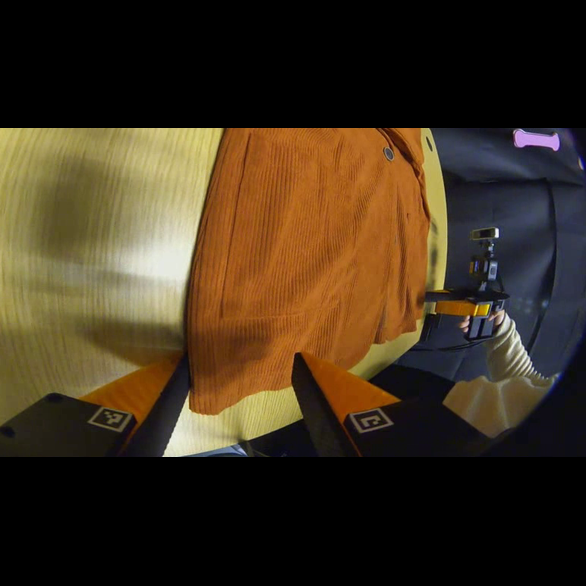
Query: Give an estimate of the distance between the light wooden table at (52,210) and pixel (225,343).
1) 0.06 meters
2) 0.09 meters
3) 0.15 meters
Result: 3)
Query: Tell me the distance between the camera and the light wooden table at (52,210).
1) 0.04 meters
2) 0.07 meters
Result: 2)
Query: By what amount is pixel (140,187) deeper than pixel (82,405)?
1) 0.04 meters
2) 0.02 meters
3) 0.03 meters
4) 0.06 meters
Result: 1)
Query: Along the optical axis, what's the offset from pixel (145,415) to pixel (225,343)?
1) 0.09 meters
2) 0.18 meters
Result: 1)
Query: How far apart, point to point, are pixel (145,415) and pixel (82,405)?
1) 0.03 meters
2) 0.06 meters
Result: 1)
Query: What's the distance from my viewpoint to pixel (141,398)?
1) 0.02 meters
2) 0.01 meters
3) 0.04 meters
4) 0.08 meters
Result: 4)
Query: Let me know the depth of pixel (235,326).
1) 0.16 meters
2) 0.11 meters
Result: 1)
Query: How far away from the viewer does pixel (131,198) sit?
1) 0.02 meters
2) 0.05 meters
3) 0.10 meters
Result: 3)
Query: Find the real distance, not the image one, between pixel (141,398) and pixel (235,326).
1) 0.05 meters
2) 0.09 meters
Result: 2)
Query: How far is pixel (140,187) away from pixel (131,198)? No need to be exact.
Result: 0.01 meters
